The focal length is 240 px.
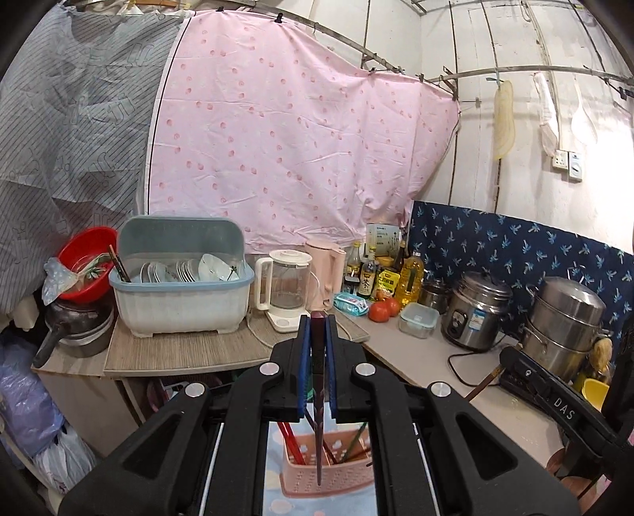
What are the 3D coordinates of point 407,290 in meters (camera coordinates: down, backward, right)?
(0.144, -1.015, 0.393)

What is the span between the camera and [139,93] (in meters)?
0.487

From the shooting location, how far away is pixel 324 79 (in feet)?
2.666

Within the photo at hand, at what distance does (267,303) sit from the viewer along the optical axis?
2.523 ft

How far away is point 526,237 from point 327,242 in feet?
2.832

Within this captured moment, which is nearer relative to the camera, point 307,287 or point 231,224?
point 231,224

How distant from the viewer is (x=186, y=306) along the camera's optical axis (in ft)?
1.810

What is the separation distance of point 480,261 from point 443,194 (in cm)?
46.2

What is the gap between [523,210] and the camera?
0.833 meters

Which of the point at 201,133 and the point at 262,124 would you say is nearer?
the point at 201,133

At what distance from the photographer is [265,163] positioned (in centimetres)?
81.7

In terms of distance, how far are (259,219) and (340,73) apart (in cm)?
74.8

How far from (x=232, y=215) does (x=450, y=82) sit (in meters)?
1.382

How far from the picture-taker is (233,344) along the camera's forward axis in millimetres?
619

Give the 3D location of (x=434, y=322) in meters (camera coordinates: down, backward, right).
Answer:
(0.247, -0.840, 0.448)

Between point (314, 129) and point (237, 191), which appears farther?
point (314, 129)

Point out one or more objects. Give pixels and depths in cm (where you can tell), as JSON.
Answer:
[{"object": "pink perforated utensil basket", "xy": [328, 468]}, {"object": "steel rice cooker", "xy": [475, 313], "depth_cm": 71.9}, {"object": "blue-grey dish rack", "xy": [180, 289], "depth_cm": 52.2}, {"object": "pink jug", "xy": [323, 270], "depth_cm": 85.9}, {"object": "glass kettle", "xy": [285, 286]}, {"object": "dark chopstick", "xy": [317, 397]}]

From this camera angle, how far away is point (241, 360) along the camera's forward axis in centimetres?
56.7
